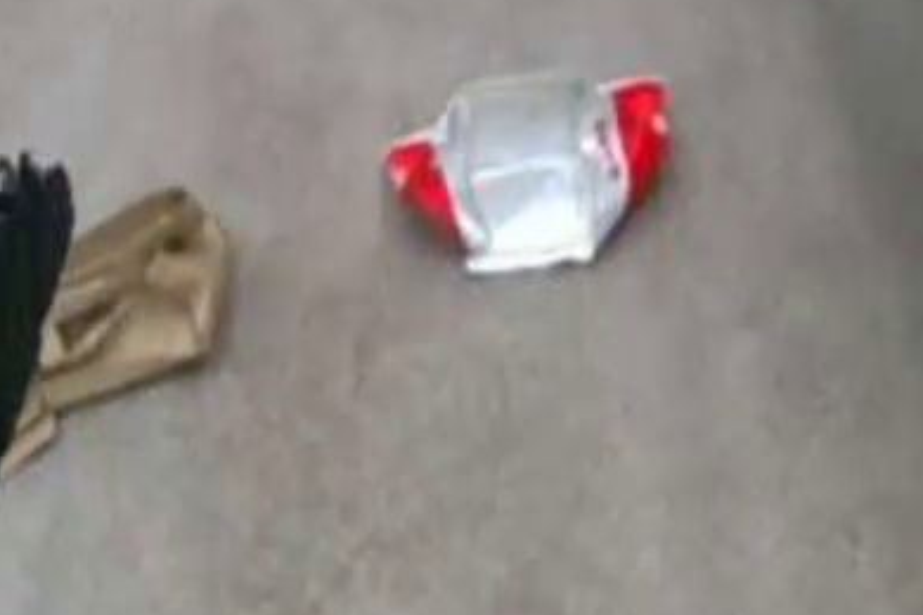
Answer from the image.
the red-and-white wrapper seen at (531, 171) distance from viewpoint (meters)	0.617
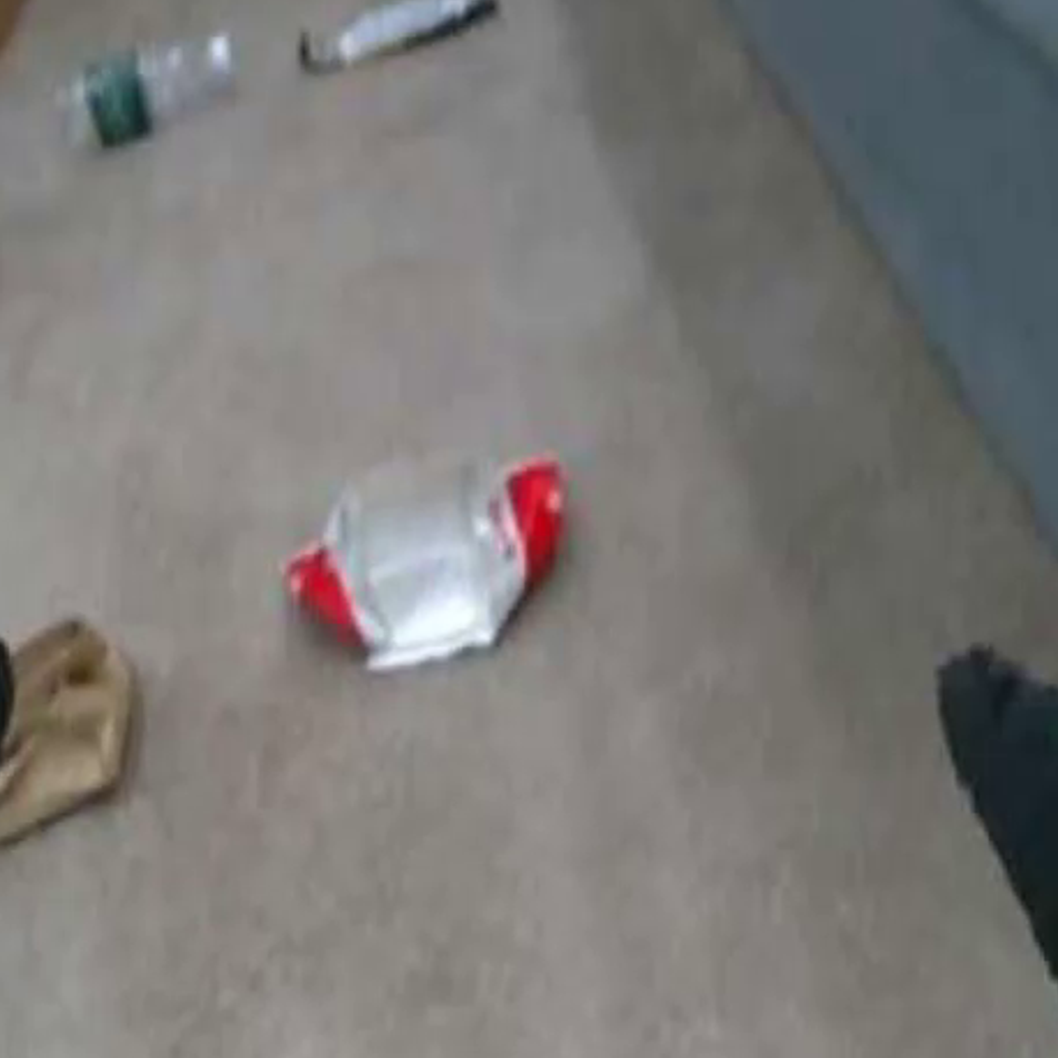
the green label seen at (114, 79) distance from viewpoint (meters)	1.123
